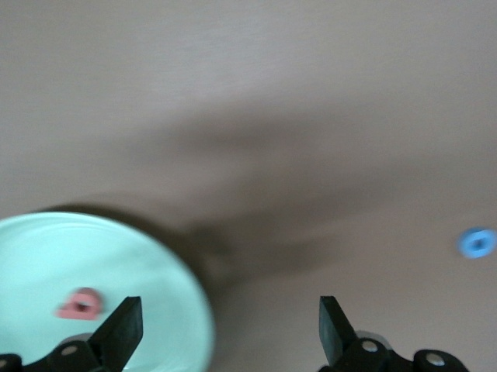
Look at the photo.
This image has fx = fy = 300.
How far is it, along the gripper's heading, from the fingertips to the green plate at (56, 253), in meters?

approx. 0.059 meters

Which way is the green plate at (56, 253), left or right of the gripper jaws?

left

